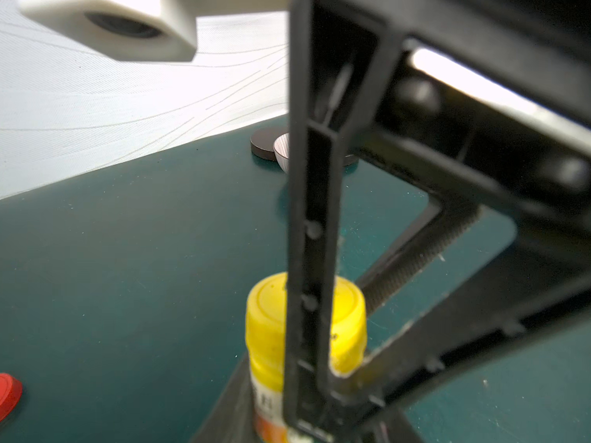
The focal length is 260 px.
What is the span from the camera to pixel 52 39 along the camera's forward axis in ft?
1.171

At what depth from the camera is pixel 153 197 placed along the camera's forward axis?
0.392m

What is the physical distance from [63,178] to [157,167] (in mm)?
134

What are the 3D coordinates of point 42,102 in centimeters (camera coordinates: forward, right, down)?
(37.7, -34.9, -15.6)

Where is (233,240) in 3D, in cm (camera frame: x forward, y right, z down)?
(32.8, -7.5, 2.1)

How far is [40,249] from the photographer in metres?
0.316

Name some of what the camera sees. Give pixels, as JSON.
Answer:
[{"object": "jar", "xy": [264, 401]}]

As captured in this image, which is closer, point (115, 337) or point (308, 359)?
point (308, 359)

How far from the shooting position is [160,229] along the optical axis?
13.44 inches

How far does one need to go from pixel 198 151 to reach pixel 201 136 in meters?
0.071

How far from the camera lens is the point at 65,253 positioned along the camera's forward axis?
31.1 centimetres

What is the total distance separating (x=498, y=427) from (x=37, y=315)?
1.283ft

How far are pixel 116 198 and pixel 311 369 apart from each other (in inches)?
16.35

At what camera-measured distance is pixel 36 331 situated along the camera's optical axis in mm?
244

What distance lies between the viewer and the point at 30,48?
1.139 ft

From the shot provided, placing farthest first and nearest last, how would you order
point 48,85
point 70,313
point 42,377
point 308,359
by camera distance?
point 48,85, point 70,313, point 42,377, point 308,359

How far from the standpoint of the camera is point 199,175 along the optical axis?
1.442 ft
